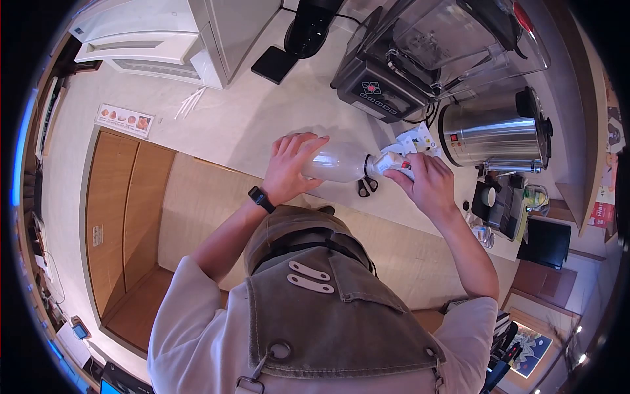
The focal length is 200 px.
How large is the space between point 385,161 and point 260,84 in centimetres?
38.6

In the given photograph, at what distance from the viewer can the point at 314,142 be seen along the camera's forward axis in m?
0.38

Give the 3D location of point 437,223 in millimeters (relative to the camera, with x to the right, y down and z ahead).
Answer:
(208, 45, 322)

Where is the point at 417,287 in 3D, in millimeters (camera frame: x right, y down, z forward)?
(1040, 986, 1907)

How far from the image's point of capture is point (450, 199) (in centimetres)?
31.2

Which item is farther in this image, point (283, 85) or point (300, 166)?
point (283, 85)

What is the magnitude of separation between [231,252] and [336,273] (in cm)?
20.2

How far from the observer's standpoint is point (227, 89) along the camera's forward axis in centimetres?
43.4

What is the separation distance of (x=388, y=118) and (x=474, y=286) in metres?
0.46

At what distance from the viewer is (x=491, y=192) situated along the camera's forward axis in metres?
0.69

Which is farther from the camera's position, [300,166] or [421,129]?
[421,129]

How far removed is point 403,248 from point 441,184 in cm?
162.6

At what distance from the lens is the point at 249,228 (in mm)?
379

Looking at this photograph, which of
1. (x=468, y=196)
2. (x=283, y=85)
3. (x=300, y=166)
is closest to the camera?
(x=300, y=166)

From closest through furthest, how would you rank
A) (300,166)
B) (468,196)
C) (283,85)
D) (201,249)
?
(201,249)
(300,166)
(283,85)
(468,196)

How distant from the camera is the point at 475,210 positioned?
0.75 m

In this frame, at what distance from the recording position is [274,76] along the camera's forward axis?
460 millimetres

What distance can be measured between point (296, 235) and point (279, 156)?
0.17 meters

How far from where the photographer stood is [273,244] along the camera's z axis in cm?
41.1

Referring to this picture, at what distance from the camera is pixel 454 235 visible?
0.31 meters

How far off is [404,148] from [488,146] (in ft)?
1.11

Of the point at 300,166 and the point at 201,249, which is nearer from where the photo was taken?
the point at 201,249

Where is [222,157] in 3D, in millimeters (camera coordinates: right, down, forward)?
(-256, -103, 461)
